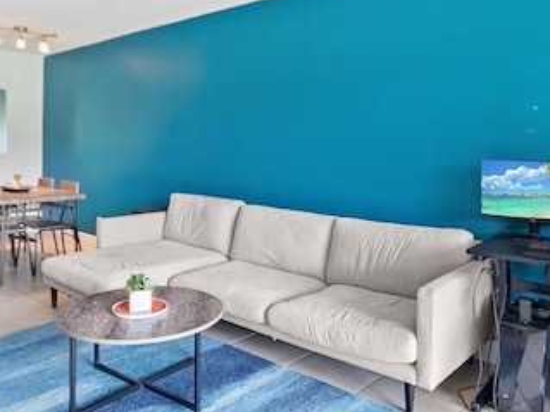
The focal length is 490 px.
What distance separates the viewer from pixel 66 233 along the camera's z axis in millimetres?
6782

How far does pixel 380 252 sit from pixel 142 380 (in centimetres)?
161

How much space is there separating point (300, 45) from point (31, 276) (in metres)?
3.47

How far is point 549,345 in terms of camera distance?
2520 mm

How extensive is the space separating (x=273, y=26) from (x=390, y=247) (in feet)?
7.04

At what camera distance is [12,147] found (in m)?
7.18

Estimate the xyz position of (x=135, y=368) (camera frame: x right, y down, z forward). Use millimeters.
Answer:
(-823, 940, 3100)

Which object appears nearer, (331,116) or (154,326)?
(154,326)

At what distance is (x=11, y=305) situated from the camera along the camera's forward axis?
4193mm

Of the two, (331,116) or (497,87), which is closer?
(497,87)

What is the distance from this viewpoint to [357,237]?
11.2 ft

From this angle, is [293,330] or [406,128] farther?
[406,128]

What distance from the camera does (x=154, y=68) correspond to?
5328 mm

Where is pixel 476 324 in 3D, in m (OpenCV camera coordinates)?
(1.13, 0.65, 2.83)

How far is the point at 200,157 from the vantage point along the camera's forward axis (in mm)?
4903

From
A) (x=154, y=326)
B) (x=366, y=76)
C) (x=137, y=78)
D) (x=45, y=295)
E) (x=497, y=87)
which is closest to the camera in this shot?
(x=154, y=326)

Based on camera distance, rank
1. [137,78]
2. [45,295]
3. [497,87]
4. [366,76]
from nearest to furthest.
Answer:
[497,87], [366,76], [45,295], [137,78]

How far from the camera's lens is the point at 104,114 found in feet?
20.1

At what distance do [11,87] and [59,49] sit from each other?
3.23ft

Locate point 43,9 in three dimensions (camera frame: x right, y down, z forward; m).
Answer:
(-2.20, -1.88, 4.59)

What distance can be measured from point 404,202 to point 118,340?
2083 millimetres

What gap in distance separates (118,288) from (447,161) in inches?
92.7

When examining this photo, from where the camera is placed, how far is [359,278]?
11.0 feet
